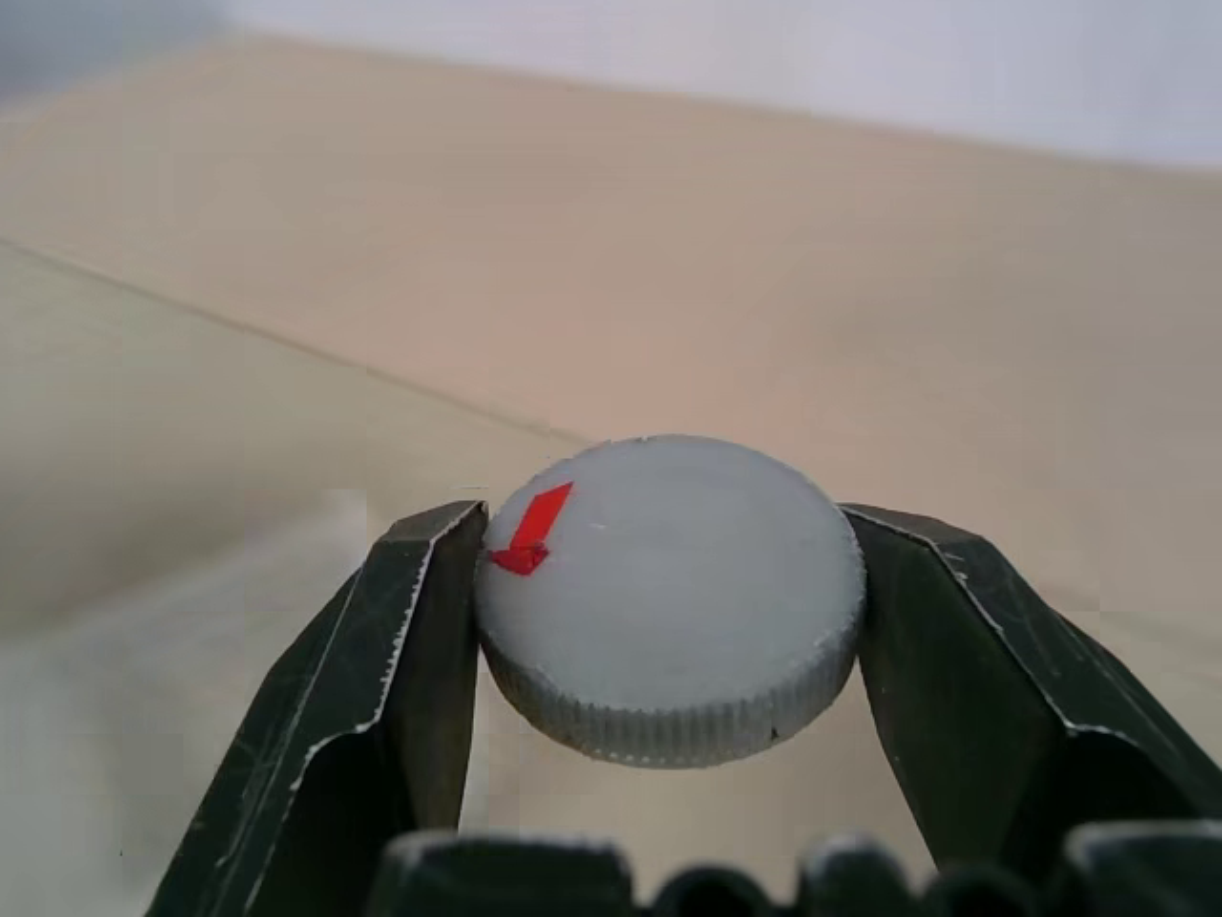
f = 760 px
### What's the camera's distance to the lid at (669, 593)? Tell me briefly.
In this image, the depth of the lid at (669, 593) is roughly 8.5 centimeters.

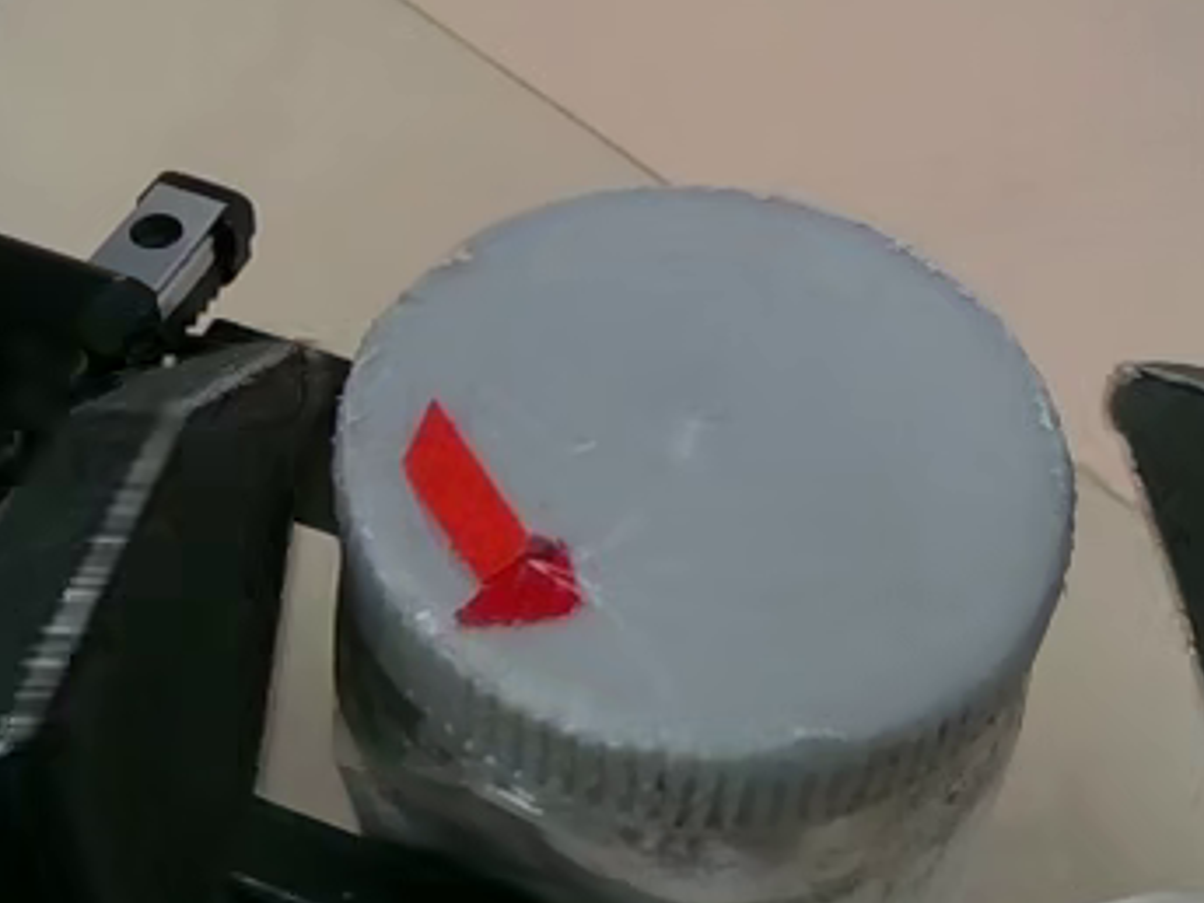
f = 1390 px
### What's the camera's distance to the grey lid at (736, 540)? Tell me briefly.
In this image, the depth of the grey lid at (736, 540) is roughly 8.4 centimeters.

